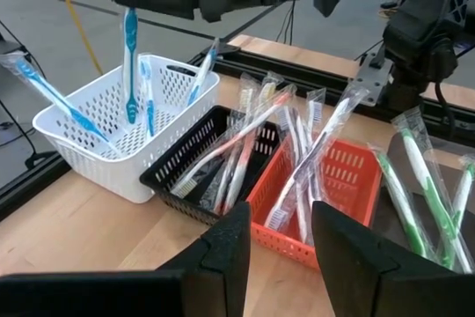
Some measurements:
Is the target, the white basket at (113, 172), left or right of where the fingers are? left
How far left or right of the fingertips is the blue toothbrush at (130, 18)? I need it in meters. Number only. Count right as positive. -0.131
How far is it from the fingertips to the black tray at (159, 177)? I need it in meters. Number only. 0.238
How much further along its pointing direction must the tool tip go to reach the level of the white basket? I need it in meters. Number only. 0.175
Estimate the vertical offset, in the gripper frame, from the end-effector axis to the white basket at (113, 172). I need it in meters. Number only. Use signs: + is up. -0.055
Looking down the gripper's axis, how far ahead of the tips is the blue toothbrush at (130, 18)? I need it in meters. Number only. 0.211
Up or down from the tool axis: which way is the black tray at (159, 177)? down
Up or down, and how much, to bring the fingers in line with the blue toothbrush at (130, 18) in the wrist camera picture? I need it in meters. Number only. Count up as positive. +0.093
